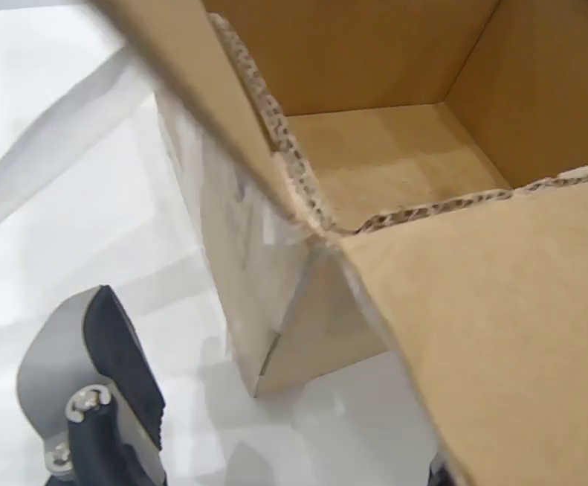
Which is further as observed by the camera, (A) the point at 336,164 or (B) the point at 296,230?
(A) the point at 336,164

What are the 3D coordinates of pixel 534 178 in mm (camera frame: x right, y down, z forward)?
(221, -60, 334)

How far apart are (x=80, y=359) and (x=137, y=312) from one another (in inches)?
5.60

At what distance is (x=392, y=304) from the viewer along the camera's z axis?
0.205 feet

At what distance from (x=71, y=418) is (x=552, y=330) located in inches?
4.04

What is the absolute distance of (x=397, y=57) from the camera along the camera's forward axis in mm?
336

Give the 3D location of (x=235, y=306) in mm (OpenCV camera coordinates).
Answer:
(-28, 31, 171)

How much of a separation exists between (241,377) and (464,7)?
1.141ft

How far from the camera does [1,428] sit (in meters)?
0.167

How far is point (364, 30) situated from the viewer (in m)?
0.302

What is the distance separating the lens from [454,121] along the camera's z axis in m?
0.394

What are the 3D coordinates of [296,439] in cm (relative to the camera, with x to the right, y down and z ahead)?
(0.2, 11.2, 18.9)

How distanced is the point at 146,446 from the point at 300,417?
13.5 centimetres

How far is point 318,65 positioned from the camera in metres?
0.311

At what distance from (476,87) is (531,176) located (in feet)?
0.346

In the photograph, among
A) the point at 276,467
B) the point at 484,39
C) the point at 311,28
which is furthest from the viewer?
the point at 484,39

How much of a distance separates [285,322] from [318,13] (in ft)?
0.830

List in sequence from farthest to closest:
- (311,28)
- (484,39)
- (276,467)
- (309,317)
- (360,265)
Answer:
(484,39) → (311,28) → (276,467) → (309,317) → (360,265)

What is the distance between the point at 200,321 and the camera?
221 mm

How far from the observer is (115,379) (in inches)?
3.42

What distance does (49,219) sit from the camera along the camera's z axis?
0.806ft
